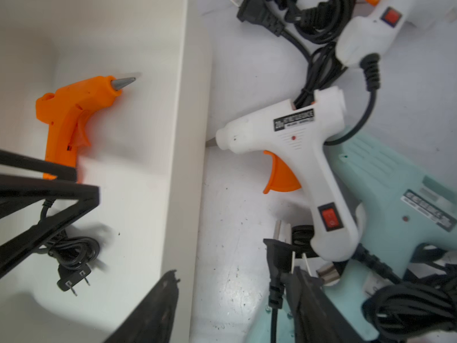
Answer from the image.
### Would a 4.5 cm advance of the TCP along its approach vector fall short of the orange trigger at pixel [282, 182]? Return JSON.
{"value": true}

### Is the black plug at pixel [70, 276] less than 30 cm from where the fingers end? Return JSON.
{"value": true}

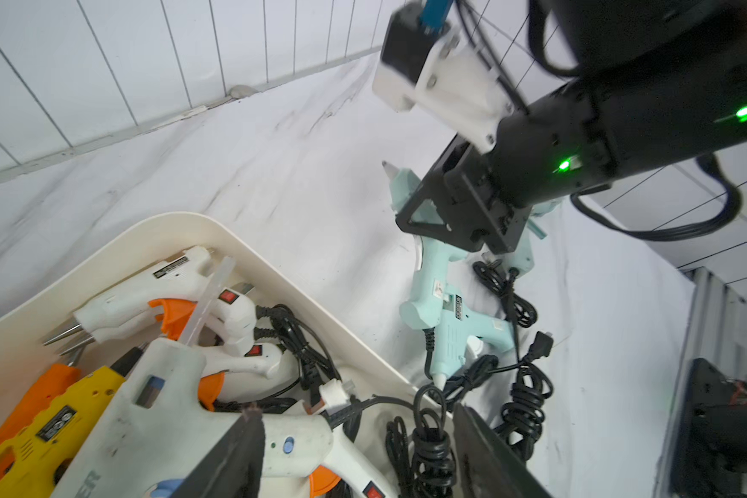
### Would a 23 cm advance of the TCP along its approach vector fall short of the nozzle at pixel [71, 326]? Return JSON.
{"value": false}

